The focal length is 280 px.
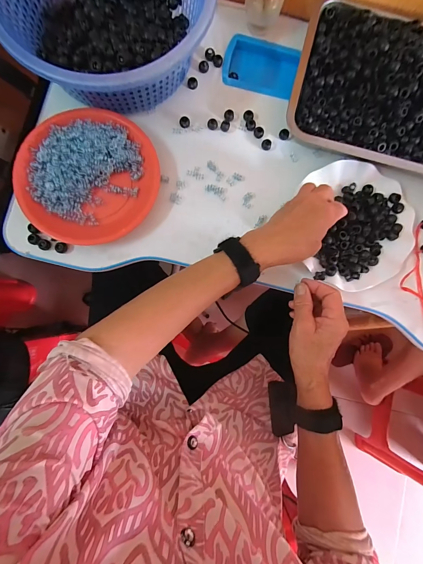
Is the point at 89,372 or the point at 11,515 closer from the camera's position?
the point at 11,515

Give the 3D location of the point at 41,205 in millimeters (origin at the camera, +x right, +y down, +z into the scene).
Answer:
(-241, -109, 404)

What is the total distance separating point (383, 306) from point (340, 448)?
8.27 inches

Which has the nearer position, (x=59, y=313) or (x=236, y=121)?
(x=236, y=121)

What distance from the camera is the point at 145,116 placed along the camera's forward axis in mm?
432

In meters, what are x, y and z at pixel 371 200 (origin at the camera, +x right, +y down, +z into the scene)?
(0.233, -0.119, 0.407)

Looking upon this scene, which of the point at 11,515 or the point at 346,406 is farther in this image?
the point at 346,406

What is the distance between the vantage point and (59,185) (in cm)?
40.2

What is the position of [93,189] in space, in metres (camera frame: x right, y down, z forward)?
(-0.173, -0.135, 0.414)

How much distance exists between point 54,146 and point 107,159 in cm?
7.1

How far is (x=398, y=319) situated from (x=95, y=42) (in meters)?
0.562

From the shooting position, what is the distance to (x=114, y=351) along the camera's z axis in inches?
11.31

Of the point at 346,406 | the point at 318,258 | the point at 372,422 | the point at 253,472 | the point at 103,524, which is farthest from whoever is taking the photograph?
the point at 346,406

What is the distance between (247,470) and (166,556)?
150 mm

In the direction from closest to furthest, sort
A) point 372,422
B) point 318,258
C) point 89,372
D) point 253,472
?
point 89,372
point 253,472
point 318,258
point 372,422

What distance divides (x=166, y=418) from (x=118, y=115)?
0.439 m

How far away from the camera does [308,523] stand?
33.7 centimetres

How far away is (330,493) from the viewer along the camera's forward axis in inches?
13.04

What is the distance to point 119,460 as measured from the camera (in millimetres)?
282

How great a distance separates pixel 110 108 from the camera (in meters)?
0.405

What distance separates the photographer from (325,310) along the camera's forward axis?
1.156ft

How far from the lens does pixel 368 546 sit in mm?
314

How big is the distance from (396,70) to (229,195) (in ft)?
0.916
